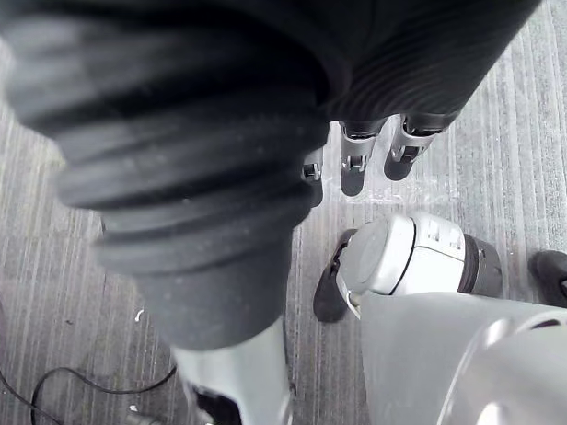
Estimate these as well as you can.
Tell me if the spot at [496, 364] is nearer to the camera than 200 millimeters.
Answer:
Yes
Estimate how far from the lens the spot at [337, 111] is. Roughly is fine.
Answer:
Somewhere near 9 centimeters.
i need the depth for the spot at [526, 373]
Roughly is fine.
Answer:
Approximately 9 centimeters.
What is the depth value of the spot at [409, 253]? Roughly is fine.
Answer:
Its depth is about 22 centimeters.
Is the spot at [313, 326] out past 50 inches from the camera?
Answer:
No
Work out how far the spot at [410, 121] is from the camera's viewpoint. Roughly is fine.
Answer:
About 10 centimeters from the camera.
